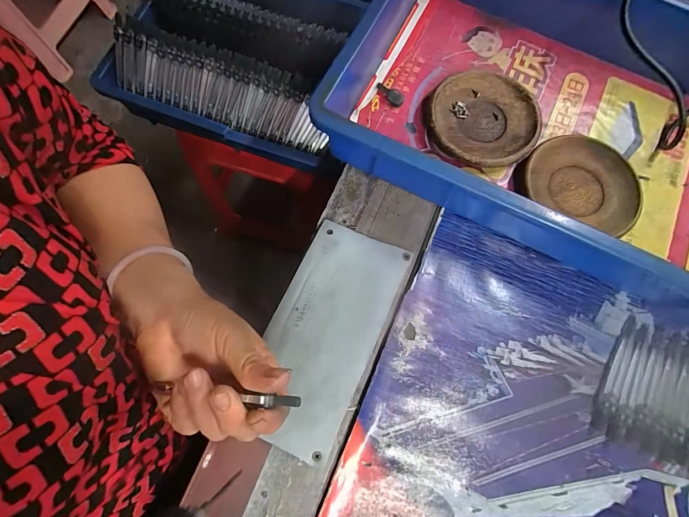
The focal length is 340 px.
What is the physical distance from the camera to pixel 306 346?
299 millimetres

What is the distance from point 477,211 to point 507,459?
220 millimetres

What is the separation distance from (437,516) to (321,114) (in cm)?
34.5

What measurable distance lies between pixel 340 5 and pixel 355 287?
47.4cm

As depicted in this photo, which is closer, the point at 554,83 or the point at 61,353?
the point at 61,353

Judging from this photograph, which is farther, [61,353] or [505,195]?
[505,195]

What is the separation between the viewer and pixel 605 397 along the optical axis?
0.30 meters

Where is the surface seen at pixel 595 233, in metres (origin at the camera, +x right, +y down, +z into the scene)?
(0.193, -0.019, 0.258)

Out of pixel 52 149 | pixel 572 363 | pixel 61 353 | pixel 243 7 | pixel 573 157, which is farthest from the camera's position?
pixel 243 7

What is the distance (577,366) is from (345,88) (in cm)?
36.1

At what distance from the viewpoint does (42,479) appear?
18.8 centimetres

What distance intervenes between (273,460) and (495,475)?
188 millimetres

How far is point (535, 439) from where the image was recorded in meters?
0.29

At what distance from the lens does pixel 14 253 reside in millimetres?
179

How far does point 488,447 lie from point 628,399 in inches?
5.29

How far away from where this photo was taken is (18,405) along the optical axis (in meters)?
0.18

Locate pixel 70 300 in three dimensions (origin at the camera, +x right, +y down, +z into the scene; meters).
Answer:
(-0.163, 0.025, 0.200)

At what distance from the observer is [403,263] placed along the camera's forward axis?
12.75 inches

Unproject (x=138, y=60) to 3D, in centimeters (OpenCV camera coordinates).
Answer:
(-29.4, -28.2, 47.9)

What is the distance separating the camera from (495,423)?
296 millimetres

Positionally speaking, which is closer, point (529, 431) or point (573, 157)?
point (529, 431)

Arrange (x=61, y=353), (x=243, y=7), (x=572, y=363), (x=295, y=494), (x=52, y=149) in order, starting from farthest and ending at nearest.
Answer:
(x=243, y=7) → (x=572, y=363) → (x=295, y=494) → (x=52, y=149) → (x=61, y=353)

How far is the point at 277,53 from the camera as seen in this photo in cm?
53.6
